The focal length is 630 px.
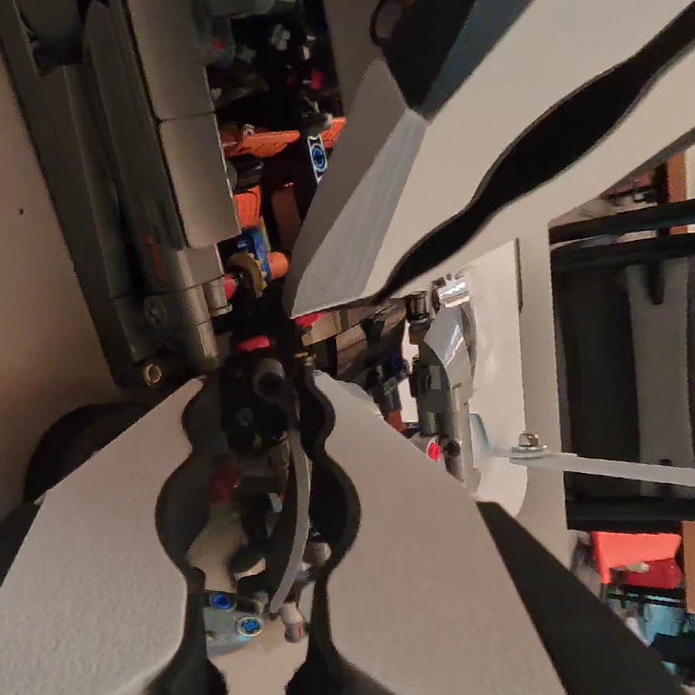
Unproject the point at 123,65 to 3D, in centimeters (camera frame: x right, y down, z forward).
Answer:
(-4.4, -5.2, 12.4)

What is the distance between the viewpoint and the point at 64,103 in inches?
5.38

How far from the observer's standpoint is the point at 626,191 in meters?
2.821

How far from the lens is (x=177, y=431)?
0.347ft

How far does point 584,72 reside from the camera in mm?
103

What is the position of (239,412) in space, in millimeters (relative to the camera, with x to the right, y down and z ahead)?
(-25, 15, 137)

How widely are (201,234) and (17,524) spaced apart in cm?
7.2

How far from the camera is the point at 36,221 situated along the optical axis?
14.5cm

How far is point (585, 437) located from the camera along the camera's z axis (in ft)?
3.920

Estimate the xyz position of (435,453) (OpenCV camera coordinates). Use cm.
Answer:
(2.6, 3.6, 20.6)

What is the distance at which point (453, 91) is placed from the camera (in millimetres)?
96

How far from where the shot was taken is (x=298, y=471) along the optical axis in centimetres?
13.8

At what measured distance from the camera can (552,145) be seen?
5.02 inches
